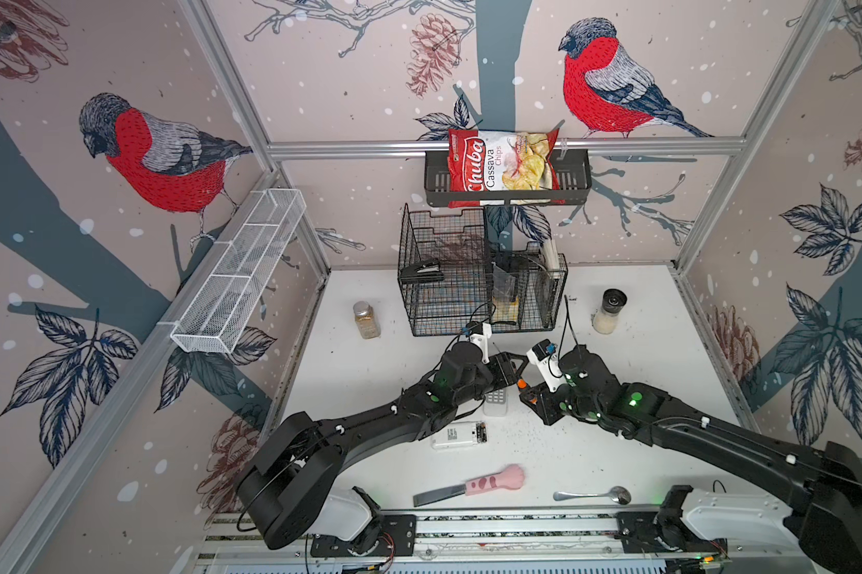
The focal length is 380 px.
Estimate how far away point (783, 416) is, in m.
0.857
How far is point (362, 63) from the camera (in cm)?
82.4
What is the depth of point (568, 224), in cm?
116.6
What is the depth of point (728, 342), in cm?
104.7
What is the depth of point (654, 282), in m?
1.208
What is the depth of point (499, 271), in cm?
98.8
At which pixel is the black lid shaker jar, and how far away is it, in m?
(605, 321), 1.029 m
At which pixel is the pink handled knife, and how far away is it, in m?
(509, 476), 0.804 m
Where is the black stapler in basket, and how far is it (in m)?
(430, 272), 0.909 m
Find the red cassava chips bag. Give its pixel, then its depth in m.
(479, 161), 0.879 m
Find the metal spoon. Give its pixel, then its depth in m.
(620, 494), 0.807 m
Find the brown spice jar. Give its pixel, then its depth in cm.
(368, 326), 101.8 cm
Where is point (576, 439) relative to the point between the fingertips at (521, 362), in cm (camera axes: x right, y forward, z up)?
13.5, 5.9, -19.0
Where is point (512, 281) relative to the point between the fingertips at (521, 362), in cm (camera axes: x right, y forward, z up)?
-0.7, 17.0, 18.3
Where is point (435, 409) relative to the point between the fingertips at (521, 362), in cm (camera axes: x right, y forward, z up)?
-16.2, -19.5, -4.6
